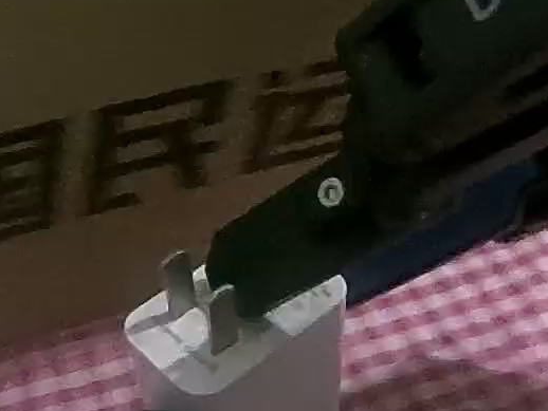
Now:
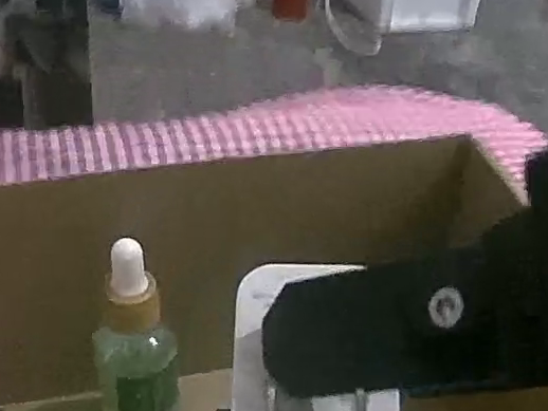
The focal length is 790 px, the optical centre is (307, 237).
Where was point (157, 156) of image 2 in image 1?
out of view
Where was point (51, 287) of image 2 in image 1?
out of view
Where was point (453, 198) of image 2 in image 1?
out of view
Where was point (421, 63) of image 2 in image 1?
out of view
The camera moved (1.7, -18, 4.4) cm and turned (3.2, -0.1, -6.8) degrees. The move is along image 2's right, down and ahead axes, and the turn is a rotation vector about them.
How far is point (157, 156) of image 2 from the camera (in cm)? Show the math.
Match in image 1: out of view, so can't triangulate
Estimated depth: about 44.9 cm
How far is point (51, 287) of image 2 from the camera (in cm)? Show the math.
Match in image 1: out of view, so can't triangulate
Estimated depth: about 30.3 cm
